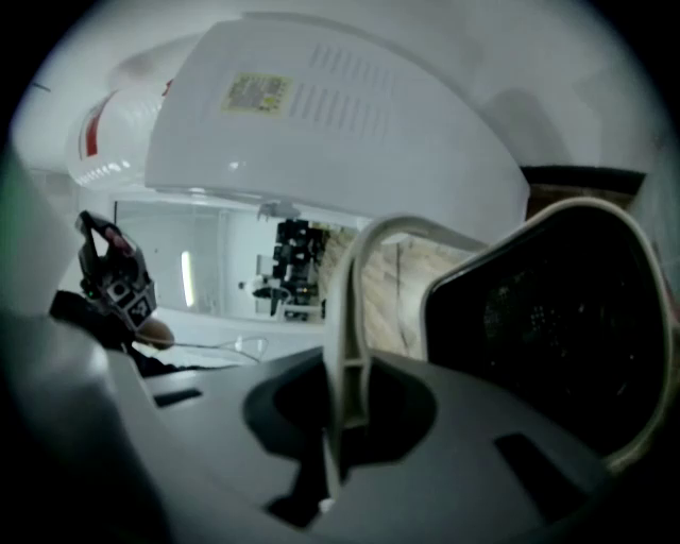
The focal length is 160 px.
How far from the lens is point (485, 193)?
0.681ft

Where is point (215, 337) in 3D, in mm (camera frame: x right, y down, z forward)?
(-1420, 758, 1425)

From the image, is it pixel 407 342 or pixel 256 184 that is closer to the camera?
pixel 256 184

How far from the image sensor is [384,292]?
3.352 ft

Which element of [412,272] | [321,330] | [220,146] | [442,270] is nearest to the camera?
[220,146]

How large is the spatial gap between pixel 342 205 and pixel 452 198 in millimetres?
166

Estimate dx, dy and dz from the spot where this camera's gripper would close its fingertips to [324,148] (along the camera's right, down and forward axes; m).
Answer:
(-0.012, -0.180, 0.038)

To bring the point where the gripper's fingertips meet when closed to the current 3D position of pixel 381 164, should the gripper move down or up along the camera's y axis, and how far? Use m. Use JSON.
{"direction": "up", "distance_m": 0.174}

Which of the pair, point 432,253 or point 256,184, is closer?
point 256,184

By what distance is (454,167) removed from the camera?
181 mm

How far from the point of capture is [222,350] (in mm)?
1430

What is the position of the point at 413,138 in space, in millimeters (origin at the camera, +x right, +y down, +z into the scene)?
(89, -163, 157)

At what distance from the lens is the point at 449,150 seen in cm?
17.1

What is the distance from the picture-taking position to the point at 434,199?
0.192 meters

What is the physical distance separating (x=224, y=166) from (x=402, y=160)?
0.658ft

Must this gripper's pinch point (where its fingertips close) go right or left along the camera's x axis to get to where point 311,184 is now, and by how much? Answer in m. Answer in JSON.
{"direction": "left", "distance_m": 0.026}

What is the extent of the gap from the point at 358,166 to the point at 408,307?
79.0 centimetres

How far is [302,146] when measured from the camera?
13.9 centimetres

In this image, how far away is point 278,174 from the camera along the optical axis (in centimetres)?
14.5

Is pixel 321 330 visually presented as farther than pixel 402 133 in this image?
Yes

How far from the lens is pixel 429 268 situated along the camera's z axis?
2.212 ft

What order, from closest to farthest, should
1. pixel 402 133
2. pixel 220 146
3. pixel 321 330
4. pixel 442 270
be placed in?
pixel 220 146 → pixel 402 133 → pixel 442 270 → pixel 321 330

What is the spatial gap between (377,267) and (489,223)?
87.1 centimetres

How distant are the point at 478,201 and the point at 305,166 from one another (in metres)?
0.275

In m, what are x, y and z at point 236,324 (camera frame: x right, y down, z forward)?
(-1.102, 0.574, 1.434)

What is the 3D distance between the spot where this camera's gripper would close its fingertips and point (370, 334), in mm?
1185

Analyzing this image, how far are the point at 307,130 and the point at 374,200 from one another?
4.20 inches
